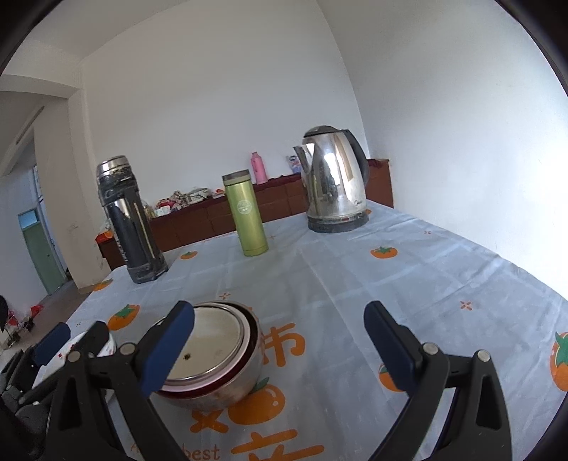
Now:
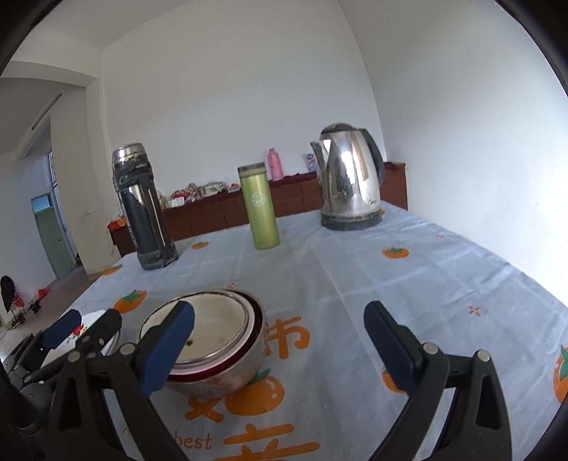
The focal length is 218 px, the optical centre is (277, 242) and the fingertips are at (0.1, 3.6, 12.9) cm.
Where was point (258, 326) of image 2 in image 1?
[254, 337]
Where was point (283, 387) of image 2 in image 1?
[284, 395]
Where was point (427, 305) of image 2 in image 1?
[419, 303]
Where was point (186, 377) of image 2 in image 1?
[189, 393]
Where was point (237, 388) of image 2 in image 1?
[239, 399]
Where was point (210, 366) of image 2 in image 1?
[211, 380]
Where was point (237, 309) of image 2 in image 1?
[232, 321]
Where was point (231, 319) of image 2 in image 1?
[227, 332]
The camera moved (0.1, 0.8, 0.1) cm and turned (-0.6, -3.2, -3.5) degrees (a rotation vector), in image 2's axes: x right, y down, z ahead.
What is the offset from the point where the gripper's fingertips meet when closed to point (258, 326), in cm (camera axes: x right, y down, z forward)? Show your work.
Same point in image 1: (254, 337)
Lens distortion: small
With the camera's turn undone = (254, 337) rotated by (0.6, 3.2, 3.5) degrees = (261, 333)
Parallax in y = 333 - 326 = 7 px, too small to triangulate
Depth ≈ 17.2 cm
Right of the camera ≈ -1.6 cm
Down from the camera ≈ 7.0 cm
From the fingertips = (right, down, depth) - fingertips = (-1.6, 7.0, 17.2) - (0.1, 3.6, 12.9) = (-1.7, 3.4, 4.3) cm
Between the fingers? no
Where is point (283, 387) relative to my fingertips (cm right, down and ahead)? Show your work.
Same point in image 1: (284, 395)
Lens distortion: too large to triangulate
Depth ≈ 16.5 cm
Right of the camera ≈ 0.6 cm
Down from the camera ≈ 13.1 cm
From the fingertips = (right, down, depth) - fingertips = (0.6, 13.1, 16.5) - (0.1, 3.6, 12.9) = (0.5, 9.5, 3.6) cm
Between the fingers? no
